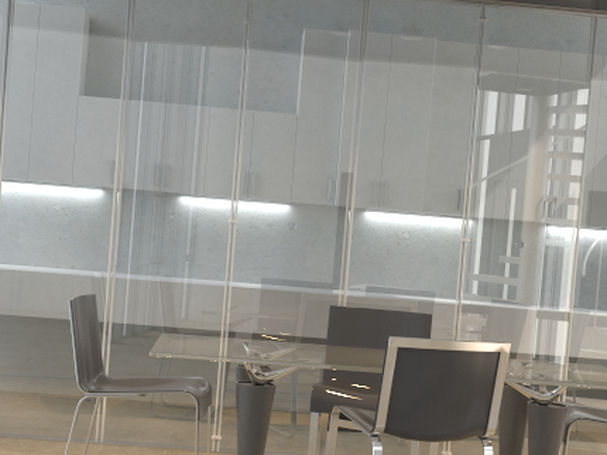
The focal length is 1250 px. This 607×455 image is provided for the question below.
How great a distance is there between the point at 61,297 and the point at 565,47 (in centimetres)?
323

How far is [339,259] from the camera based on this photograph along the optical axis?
23.7ft

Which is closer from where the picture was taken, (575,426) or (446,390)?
(446,390)

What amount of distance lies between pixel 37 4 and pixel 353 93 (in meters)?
1.85

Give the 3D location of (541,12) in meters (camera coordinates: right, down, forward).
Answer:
(1.37, -1.24, 7.25)

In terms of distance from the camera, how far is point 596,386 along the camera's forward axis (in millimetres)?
5464

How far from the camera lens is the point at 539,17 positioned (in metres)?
7.25

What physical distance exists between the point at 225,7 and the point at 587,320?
9.07 ft

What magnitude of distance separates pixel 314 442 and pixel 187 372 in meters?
1.33

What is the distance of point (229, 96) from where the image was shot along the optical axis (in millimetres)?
7130

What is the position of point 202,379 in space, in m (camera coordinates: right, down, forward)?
(-0.49, 0.73, 6.00)

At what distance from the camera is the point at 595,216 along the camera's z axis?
729 centimetres

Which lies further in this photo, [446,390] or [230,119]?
[230,119]

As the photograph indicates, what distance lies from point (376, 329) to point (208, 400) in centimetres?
112

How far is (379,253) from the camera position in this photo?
23.7ft

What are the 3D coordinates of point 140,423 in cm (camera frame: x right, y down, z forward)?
(-93, 112, 714)

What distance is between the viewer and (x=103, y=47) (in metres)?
7.13

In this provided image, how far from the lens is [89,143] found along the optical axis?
712 centimetres

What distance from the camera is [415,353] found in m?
4.96

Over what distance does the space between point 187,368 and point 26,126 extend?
164 centimetres
